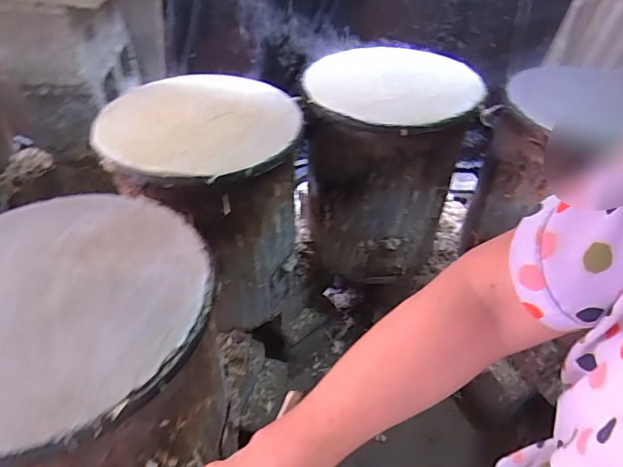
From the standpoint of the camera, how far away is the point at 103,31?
1.091 m

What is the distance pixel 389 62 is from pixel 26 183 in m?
1.128

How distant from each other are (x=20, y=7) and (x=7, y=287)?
0.660 metres

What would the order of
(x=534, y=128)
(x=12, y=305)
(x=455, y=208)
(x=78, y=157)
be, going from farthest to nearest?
(x=455, y=208) > (x=78, y=157) > (x=534, y=128) > (x=12, y=305)

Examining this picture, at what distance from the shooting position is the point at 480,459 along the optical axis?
1.238 meters

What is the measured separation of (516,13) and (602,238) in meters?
1.850

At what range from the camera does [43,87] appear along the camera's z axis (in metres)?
1.067

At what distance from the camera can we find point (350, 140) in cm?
92.6

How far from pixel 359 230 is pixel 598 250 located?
84.0 centimetres

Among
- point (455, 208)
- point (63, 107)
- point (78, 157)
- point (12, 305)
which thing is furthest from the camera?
point (455, 208)

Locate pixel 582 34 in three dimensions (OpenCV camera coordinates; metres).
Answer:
(0.808, -0.592, 1.366)

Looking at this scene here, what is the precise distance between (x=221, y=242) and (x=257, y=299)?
0.655 feet

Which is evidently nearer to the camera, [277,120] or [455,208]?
[277,120]

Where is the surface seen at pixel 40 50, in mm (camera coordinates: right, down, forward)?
(-600, -405, 988)

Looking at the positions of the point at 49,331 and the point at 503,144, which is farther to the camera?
the point at 503,144

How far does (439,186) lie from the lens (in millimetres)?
1066

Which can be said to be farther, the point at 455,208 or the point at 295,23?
the point at 455,208

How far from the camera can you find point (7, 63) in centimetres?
102.7

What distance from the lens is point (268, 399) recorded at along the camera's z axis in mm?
1129

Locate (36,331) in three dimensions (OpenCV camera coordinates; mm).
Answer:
(-303, 108, 500)

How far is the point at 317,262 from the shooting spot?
1.227 metres

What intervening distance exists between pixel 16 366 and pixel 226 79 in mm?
698

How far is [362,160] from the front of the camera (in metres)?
0.960
